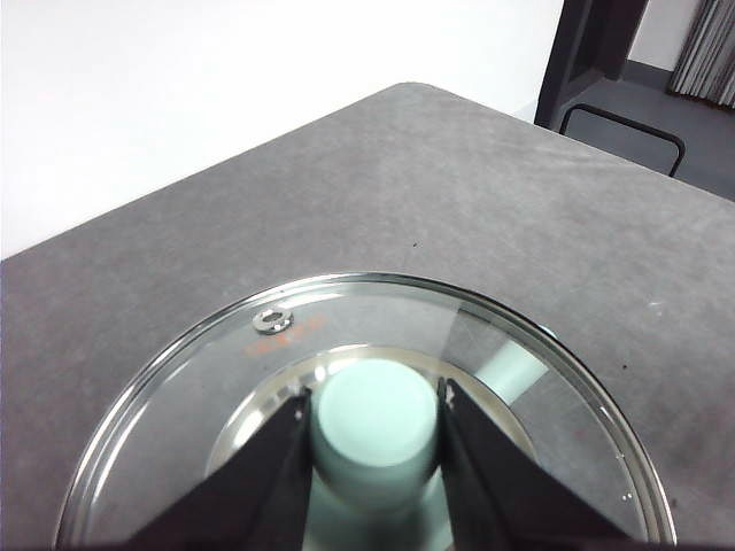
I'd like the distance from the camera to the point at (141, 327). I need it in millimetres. 468 mm
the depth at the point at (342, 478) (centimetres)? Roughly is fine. 10 cm
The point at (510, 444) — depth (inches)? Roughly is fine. 4 in
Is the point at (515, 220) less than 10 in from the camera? Nope
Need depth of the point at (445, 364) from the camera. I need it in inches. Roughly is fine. 7 in
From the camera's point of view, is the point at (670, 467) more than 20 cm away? Yep
